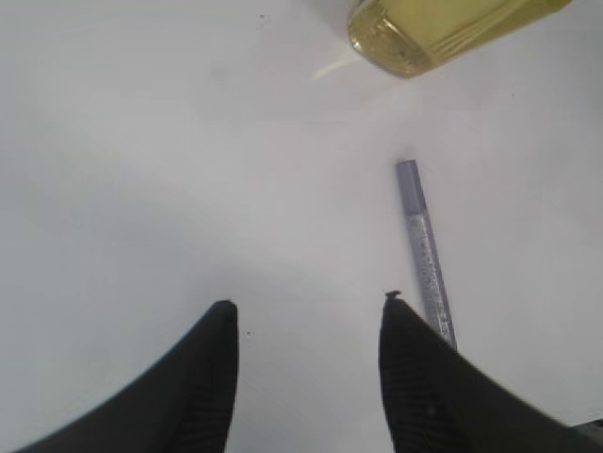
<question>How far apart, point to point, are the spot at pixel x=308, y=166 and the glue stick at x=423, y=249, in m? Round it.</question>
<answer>0.09 m</answer>
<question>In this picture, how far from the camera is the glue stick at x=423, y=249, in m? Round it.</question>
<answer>0.29 m</answer>
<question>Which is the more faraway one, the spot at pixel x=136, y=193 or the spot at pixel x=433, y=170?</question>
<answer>the spot at pixel x=433, y=170</answer>
